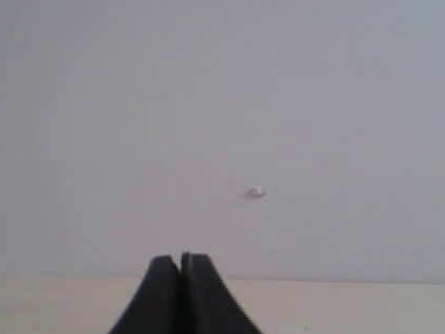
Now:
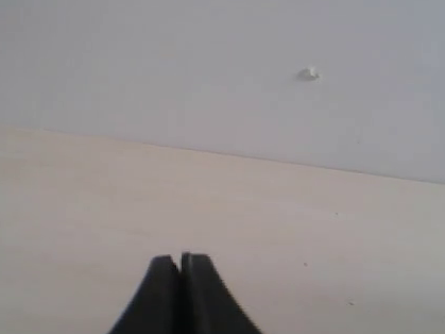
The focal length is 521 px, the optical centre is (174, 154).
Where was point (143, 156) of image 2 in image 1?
[105, 294]
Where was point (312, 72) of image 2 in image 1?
[259, 190]
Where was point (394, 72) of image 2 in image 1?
[335, 184]
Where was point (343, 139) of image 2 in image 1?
[300, 252]
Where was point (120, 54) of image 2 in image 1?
[73, 195]
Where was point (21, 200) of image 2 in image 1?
out of view
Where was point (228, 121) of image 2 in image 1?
[187, 247]
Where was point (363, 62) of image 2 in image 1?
[305, 178]
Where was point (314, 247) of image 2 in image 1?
out of view
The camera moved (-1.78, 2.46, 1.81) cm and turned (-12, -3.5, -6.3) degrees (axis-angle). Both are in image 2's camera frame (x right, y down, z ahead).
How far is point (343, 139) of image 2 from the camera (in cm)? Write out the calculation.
In image 1: (300, 252)
Lens distortion: small
Without the rotation = (300, 252) rotated by (12, 3.5, 6.3) degrees = (326, 157)
Parallax in y = 157 - 139 = 18 px
Pixels from centre = 157 - 154 = 3 px
Depth = (focal length * move down - pixels from centre * move ahead) / parallax = (521 * 2.46 - 3 * 1.81) / 18 = (1281.66 - 5.43) / 18 = 1276.23 / 18 = 70.9 cm
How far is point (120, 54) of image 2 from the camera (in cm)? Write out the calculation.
In image 1: (73, 195)
Lens distortion: small
Without the rotation = (73, 195) rotated by (12, 3.5, 6.3) degrees = (107, 76)
Parallax in y = 76 - 54 = 22 px
Pixels from centre = 76 - 154 = -78 px
Depth = (focal length * move down - pixels from centre * move ahead) / parallax = (521 * 2.46 - (-78) * 1.81) / 22 = (1281.66 - (-141.18)) / 22 = 1422.84 / 22 = 64.7 cm
